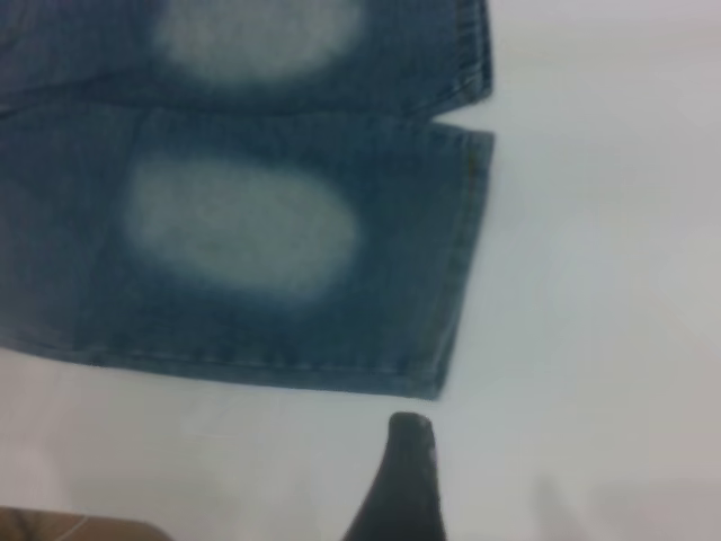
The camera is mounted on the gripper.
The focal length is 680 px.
nearer item, the point at x=272, y=397 vs the point at x=101, y=123 - The point at x=272, y=397.
the point at x=278, y=379 depth (from camera) - 46.3 cm.
the point at x=278, y=379 to the point at x=211, y=510 dist - 9.4 cm.
direct distance the point at x=542, y=383–the point at x=52, y=400 - 34.2 cm.
depth order the point at x=542, y=383 vs the point at x=52, y=400 - farther - The point at x=52, y=400.
the point at x=161, y=448 depth from viewpoint - 46.9 cm.
